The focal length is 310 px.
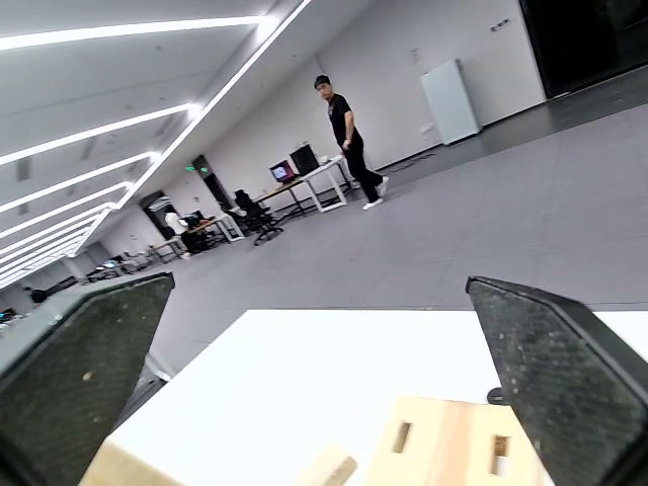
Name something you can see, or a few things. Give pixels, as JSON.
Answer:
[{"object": "white cabinet", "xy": [448, 101]}]

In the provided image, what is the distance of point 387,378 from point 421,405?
0.067 m

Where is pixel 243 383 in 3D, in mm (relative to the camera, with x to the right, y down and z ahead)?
(-139, 215, 539)

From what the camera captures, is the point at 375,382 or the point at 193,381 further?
the point at 193,381

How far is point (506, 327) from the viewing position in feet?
0.257

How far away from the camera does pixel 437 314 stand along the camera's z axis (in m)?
0.447

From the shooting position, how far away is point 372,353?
1.451 ft

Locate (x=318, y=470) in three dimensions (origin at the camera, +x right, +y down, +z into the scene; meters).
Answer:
(-0.004, 0.211, 0.311)

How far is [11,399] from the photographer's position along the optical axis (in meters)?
0.046

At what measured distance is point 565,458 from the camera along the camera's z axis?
6.1cm

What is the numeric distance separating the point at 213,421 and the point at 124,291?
0.496 metres

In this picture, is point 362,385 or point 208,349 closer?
point 362,385

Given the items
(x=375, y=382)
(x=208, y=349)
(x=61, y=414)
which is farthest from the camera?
(x=208, y=349)

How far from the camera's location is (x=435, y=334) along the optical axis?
16.31 inches

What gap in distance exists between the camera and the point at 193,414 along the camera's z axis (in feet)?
1.730

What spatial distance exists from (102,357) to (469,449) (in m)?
0.294

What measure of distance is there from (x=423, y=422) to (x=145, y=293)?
311 mm

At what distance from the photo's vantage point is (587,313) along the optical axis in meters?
0.062
